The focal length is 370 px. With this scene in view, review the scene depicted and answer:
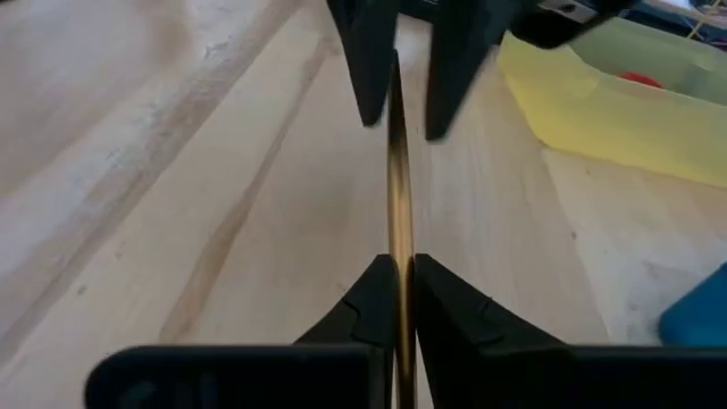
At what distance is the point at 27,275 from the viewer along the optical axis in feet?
0.445

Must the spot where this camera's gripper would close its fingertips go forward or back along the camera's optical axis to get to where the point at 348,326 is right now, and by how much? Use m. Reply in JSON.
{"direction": "back", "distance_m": 0.045}

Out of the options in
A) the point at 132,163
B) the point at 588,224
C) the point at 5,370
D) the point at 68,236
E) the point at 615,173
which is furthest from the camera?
the point at 615,173

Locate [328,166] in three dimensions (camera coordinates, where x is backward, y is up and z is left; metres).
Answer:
(-0.220, 0.024, 0.022)

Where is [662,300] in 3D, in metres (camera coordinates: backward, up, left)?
(-0.212, -0.055, -0.172)

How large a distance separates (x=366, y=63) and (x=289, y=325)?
0.106m

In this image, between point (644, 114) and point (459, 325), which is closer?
point (459, 325)

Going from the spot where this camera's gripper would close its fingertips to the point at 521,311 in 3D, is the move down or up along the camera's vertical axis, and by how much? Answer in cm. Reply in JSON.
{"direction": "down", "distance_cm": 3.4}

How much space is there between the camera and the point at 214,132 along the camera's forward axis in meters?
0.214

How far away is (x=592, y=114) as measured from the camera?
0.903 feet

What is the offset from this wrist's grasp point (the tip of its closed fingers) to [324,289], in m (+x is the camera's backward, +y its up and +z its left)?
(-0.055, -0.018, 0.029)

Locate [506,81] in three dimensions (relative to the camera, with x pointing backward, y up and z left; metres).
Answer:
(-0.376, 0.128, -0.143)

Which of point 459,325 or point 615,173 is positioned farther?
point 615,173

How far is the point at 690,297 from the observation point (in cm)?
18.3

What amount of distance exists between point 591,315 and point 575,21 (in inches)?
5.77

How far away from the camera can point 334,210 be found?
0.196 meters

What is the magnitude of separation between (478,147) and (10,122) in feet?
0.912

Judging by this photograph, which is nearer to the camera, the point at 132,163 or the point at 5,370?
the point at 5,370

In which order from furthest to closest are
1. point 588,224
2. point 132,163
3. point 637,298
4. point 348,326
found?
1. point 588,224
2. point 637,298
3. point 132,163
4. point 348,326

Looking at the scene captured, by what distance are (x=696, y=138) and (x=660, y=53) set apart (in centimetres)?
19.2

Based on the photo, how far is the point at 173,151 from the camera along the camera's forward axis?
0.641 feet

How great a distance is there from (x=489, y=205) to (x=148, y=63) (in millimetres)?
244

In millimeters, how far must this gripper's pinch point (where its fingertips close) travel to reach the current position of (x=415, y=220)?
99

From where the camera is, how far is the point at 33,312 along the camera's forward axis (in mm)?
128

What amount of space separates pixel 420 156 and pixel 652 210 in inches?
7.25

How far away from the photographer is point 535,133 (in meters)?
0.313

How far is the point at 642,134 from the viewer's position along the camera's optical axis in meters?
0.285
